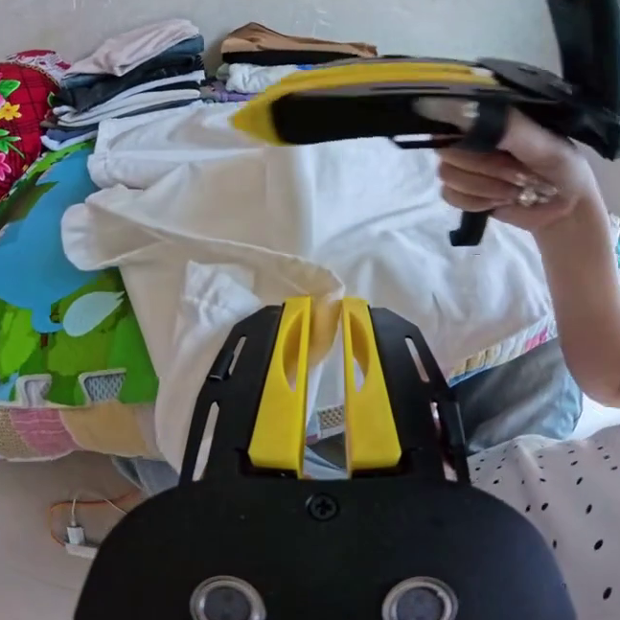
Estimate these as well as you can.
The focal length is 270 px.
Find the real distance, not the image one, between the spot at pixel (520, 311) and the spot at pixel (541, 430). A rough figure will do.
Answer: Close to 33 cm.
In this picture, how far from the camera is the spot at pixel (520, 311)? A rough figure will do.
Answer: 29 cm, roughly.
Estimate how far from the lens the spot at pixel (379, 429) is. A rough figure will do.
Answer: The camera is 7 cm from the spot at pixel (379, 429).
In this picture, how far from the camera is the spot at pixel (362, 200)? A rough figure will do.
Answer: Somewhere near 34 cm.
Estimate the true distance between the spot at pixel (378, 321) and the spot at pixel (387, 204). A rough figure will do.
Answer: I'd say 31 cm.
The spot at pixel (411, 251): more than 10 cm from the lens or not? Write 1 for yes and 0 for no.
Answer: 1
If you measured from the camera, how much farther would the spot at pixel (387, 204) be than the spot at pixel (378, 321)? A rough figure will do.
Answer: The spot at pixel (387, 204) is 25 cm farther back.
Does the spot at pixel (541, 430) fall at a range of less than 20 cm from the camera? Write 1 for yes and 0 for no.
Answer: 0
